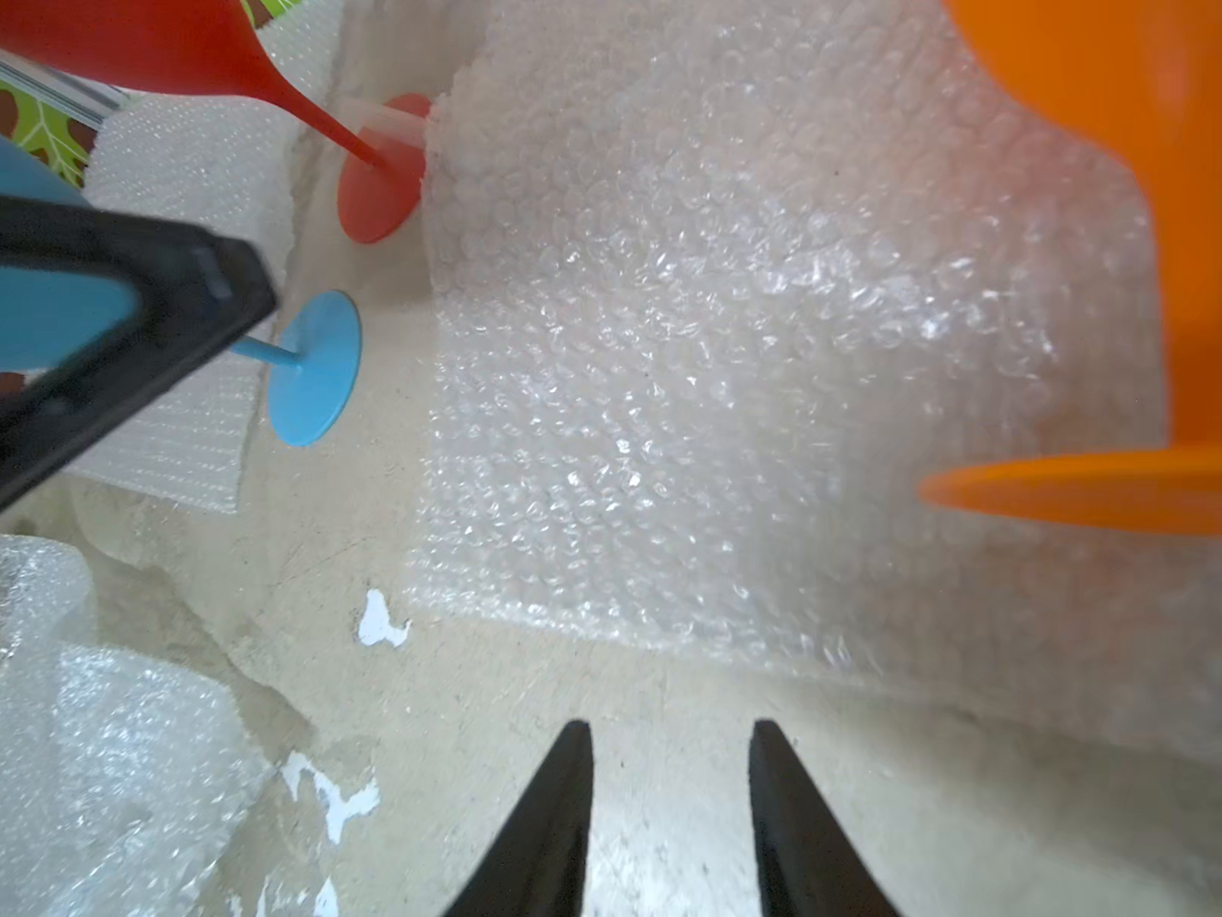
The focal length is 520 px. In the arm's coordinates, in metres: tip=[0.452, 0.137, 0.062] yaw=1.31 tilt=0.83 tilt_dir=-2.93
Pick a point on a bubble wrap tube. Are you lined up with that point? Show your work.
Bubble wrap tube: at (101, 772)
Going straight down, the gripper lands at: (749, 705)
Gap right in the image: about -0.334 m
Gap up in the image: about -0.057 m
Image right, in the arm's axes = (cos(yaw), sin(yaw)) = (cos(1.31), sin(1.31)) = (0.258, 0.966)
Image up, in the arm's axes = (-sin(yaw), cos(yaw)) = (-0.966, 0.258)
Move = gap right * image right + gap up * image up = -0.334 * (0.258, 0.966) + (-0.057) * (-0.966, 0.258) = (-0.031, -0.337) m
Target = tip + move = (0.452, 0.137) + (-0.031, -0.337) = (0.421, -0.200) m
Distance to move = sqrt((-0.031)^2 + (-0.337)^2) = 0.338 m
Lined up (within 0.02 m)? 0.338 >= 0.02, so no
